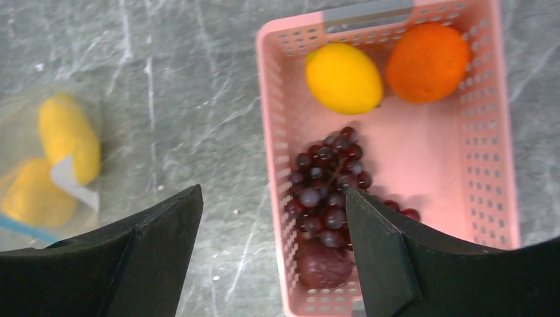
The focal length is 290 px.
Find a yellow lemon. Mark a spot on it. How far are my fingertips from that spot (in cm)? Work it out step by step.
Where the fingertips would meet: at (274, 193), depth ≈ 14.9 cm
Yellow lemon: at (343, 78), depth ≈ 28.2 cm
Ahead = object depth - fingertip depth = 28.2 - 14.9 = 13.3 cm
Right of the fingertips ≈ 6.3 cm
Down from the fingertips ≈ -9.6 cm
Distance = √(ahead² + right² + down²) = √(13.3² + 6.3² + (-9.6)²) = 17.6 cm
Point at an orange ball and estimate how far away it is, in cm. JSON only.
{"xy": [428, 63], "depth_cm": 25.2}
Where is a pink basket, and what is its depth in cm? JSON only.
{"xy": [492, 133], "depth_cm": 25.4}
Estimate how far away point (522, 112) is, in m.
0.310
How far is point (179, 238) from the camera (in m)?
0.119
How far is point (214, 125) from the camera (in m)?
0.372
